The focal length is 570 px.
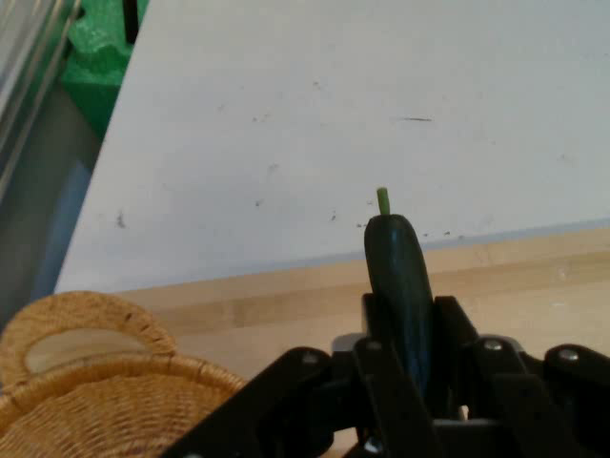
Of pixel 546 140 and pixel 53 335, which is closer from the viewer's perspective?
pixel 53 335

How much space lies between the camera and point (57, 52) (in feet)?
2.275

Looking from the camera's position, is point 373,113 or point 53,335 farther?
point 373,113

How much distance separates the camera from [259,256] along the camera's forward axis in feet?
1.612

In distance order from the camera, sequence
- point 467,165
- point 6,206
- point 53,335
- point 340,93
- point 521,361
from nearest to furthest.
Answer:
point 521,361 → point 53,335 → point 467,165 → point 340,93 → point 6,206

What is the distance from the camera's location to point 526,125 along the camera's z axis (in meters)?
0.530

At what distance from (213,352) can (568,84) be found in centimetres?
40.6

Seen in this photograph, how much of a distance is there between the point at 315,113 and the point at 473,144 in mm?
150

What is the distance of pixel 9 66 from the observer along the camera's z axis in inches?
24.74

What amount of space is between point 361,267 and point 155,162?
0.734 feet

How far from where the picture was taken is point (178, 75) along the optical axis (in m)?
0.589

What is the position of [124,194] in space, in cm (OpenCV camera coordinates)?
(-16.6, -3.1, 53.0)

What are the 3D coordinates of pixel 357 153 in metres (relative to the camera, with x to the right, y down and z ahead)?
(0.048, -0.069, 0.530)

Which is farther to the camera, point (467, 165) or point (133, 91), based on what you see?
point (133, 91)

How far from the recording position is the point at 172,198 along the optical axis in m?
0.523

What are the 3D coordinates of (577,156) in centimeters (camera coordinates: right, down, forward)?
(23.8, -6.4, 51.1)

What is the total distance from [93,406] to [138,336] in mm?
83

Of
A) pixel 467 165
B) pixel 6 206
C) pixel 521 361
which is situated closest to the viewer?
pixel 521 361

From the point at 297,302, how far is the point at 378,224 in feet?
0.857

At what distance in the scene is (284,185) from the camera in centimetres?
52.0

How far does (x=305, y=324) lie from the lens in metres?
0.441

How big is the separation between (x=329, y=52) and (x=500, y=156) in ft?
0.664

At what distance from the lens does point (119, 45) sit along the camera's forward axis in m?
0.687
